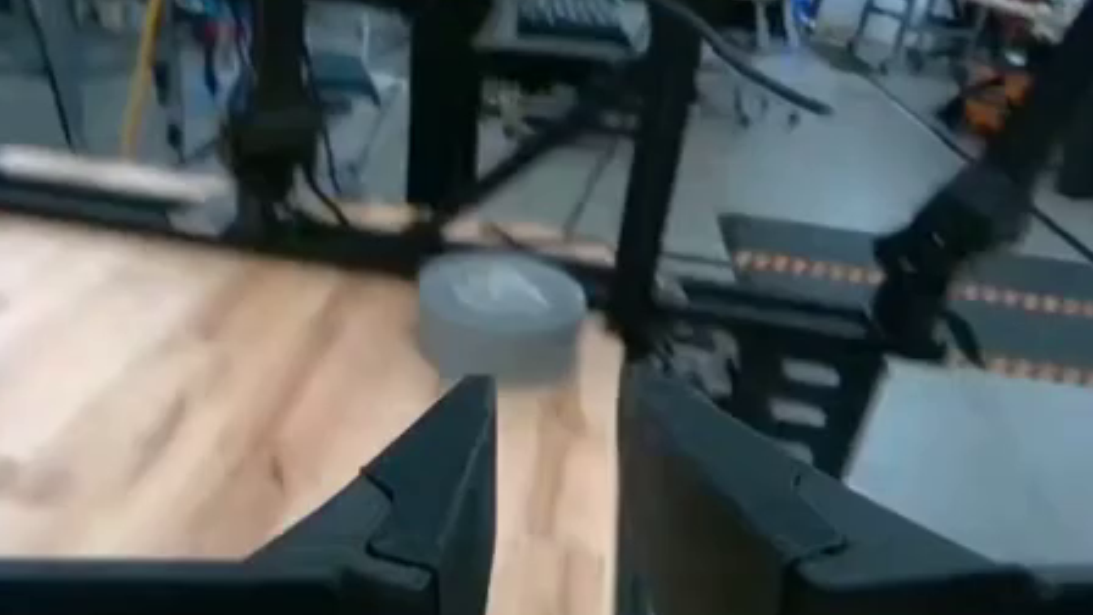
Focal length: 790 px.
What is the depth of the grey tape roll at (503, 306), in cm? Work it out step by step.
Real span ≈ 12.8 cm
Edge pixels: (421, 312), (582, 321)
Apparent span = sqrt((582 - 421)^2 + (321 - 312)^2) = 161 px
Depth = focal length * real span / apparent span = 790 * 12.8 / 161 = 62.8 cm
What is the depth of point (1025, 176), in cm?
62.6
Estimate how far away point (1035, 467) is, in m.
1.851
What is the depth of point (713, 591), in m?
0.073
